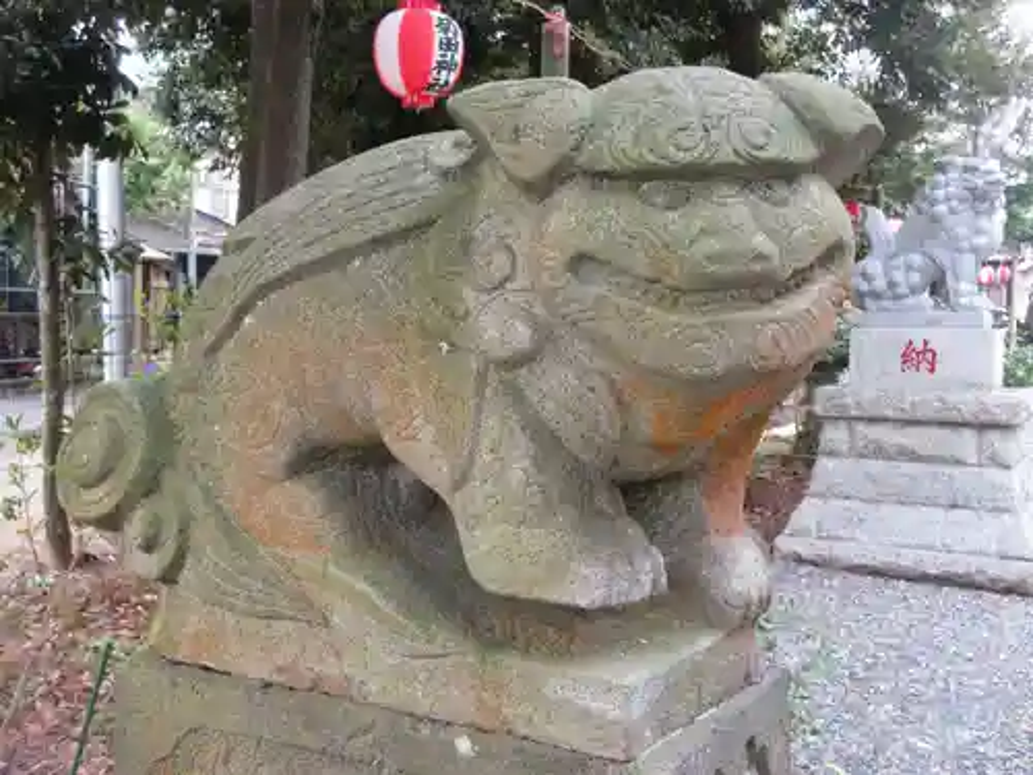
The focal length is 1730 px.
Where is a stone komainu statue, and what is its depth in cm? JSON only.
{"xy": [494, 360], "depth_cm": 156.7}
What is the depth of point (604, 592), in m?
1.591
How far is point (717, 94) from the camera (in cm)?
150.8
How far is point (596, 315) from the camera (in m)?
1.529
